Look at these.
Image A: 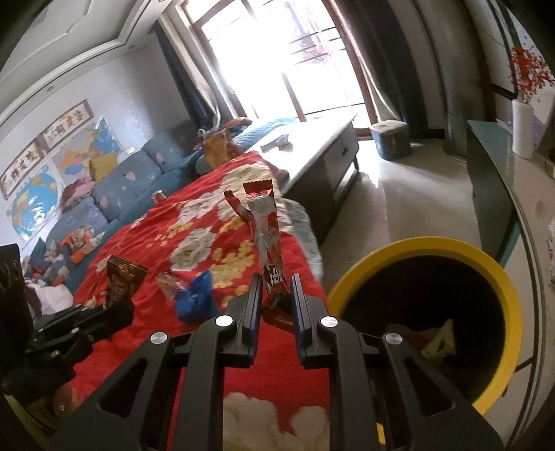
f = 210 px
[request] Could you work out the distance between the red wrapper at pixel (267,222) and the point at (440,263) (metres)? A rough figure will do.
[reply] ~0.3m
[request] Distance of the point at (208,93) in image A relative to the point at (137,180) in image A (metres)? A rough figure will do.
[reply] ~1.4m
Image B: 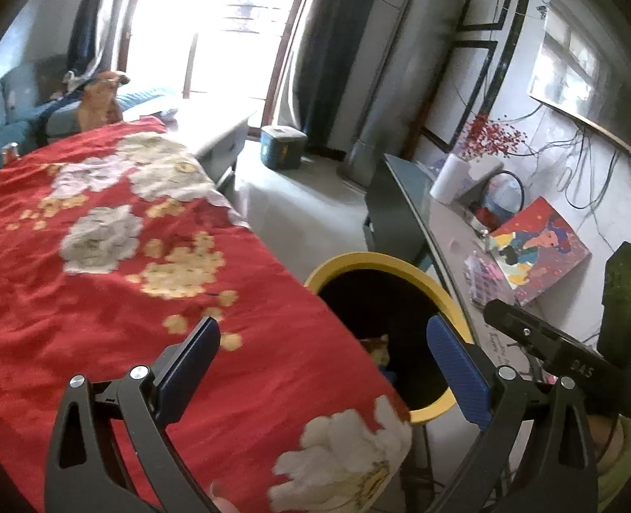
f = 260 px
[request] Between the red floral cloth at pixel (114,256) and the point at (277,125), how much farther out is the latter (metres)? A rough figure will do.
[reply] ~1.5m
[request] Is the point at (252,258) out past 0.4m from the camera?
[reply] No
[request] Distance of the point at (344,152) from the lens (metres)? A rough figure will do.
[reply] ~2.0m
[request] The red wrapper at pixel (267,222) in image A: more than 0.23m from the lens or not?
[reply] No
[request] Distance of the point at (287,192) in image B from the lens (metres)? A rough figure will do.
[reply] ~1.5m
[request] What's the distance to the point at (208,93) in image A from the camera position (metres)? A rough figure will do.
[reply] ~2.2m
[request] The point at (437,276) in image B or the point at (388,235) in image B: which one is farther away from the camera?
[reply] The point at (388,235) in image B
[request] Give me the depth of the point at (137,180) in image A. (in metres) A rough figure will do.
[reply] ~2.2m
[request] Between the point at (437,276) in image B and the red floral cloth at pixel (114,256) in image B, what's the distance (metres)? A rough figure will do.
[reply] ~0.7m
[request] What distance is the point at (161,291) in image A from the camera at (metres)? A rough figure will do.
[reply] ~0.3m
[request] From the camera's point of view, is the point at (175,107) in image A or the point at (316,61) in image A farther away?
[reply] The point at (175,107) in image A
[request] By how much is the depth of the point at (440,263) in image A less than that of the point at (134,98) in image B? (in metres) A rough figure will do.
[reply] 0.8m
